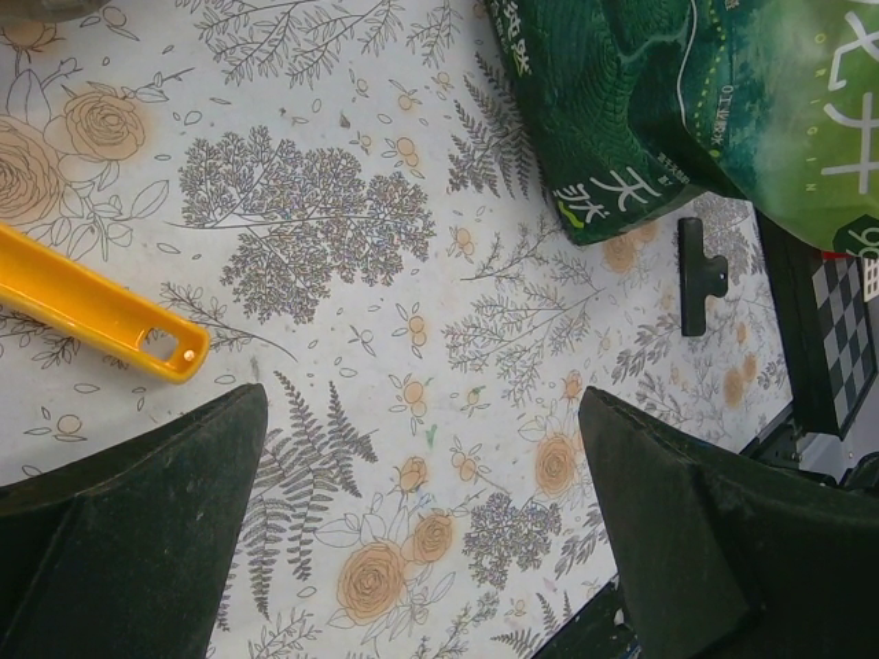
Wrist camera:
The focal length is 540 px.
<question>If the camera pans left, will the green bag located at <657, 102> drift toward the middle of the frame?</question>
<answer>no</answer>
<question>Is the sign of range_to(the yellow scoop located at <44, 284>) minus range_to(the black clip located at <703, 275>) negative or positive?</question>
<answer>negative</answer>
<question>Suppose a toy car drives from the yellow scoop located at <44, 284> straight to the photo's right side. Does it have to cross the middle of the photo?</question>
<answer>yes</answer>
<question>Would pushing the yellow scoop located at <44, 284> to the left, as seen from the camera, move it toward the black clip located at <703, 275>?</question>
<answer>no</answer>
<question>Dragging both straight at the camera, does the yellow scoop located at <44, 284> reach it after the black clip located at <703, 275>?</question>
<answer>no</answer>
